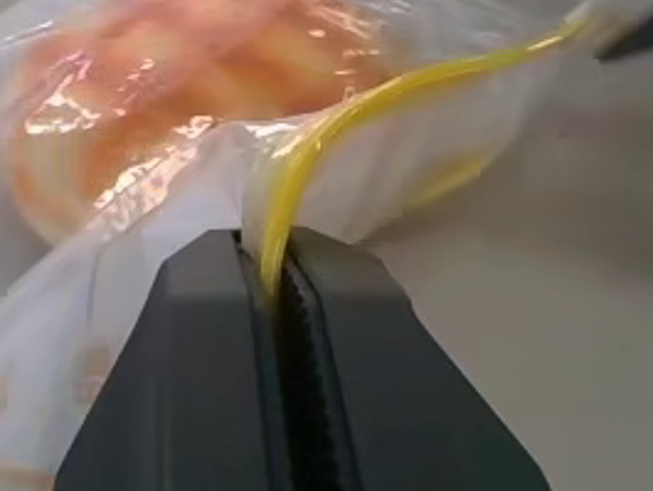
(1) Let me know the depth of the surface at (309, 90).
Solution: It's roughly 20.7 centimetres from the lens.
(2) What's the distance to the surface at (368, 420) from the camera position?
Solution: The camera is 6.9 centimetres from the surface at (368, 420).
(3) Is it the surface at (57, 72) or the surface at (267, 208) that's closer to the camera?
Solution: Going with the surface at (267, 208).
